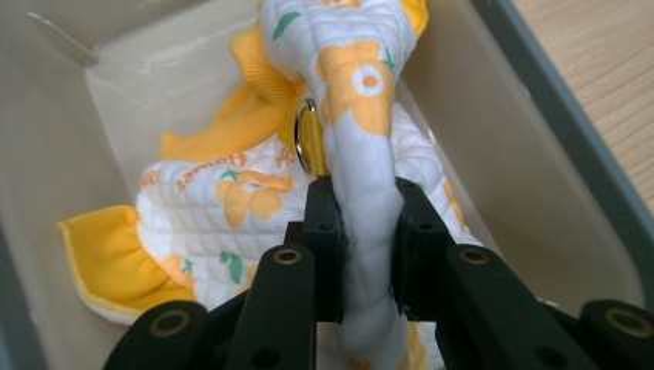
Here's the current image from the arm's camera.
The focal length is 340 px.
depth of point (508, 262): 176 millimeters
depth of the garment located at (255, 191): 121 millimeters
depth of the grey bin located at (542, 130): 121 millimeters
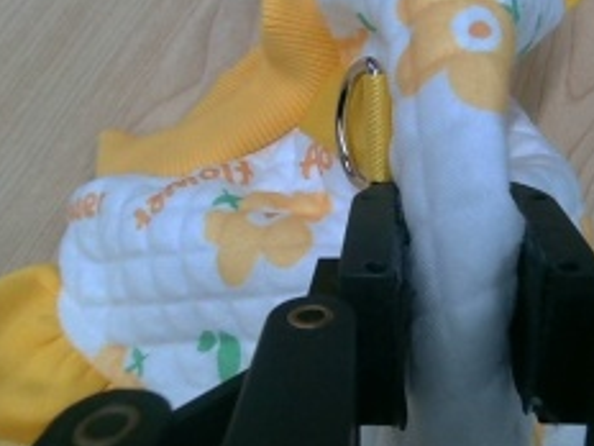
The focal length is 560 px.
depth of point (39, 370): 167 millimeters
depth of point (357, 326): 76 millimeters
depth of point (418, 206): 88 millimeters
